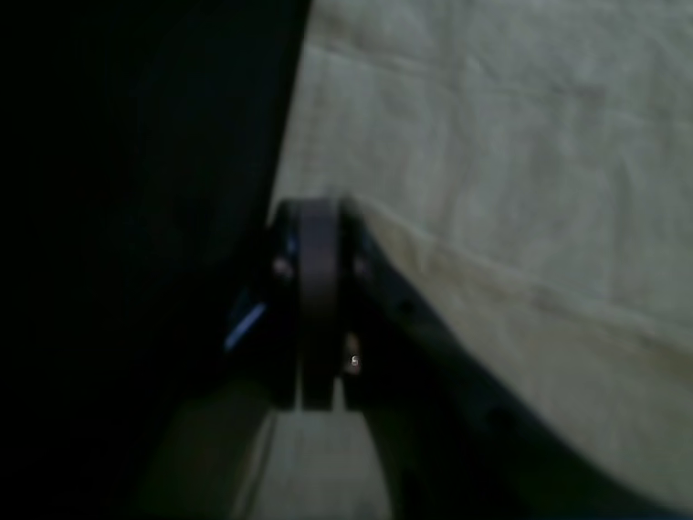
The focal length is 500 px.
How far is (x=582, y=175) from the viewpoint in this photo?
0.616 feet

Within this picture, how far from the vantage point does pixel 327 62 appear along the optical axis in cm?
18.2

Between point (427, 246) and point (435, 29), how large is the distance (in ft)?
0.27

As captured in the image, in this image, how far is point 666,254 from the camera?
0.19m

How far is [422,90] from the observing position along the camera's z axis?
0.18 meters

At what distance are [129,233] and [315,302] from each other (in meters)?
0.10

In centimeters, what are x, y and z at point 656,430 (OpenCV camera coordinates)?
(10.9, 6.0, 18.2)

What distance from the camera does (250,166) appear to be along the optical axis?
17.6 centimetres

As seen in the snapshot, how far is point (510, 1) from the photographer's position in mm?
192

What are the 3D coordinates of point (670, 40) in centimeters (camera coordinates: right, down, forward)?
(12.3, -8.4, 19.6)

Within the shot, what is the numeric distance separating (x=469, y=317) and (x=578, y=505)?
12.9cm

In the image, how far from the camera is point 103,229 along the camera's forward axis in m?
0.17

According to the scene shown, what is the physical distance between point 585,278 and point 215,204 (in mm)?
136

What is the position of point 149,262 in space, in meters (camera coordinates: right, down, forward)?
(-0.070, 0.001, 0.171)

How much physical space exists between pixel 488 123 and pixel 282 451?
0.453ft

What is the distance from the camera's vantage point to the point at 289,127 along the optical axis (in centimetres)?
17.9

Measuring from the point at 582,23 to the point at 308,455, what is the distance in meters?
0.19

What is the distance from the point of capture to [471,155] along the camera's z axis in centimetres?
18.4
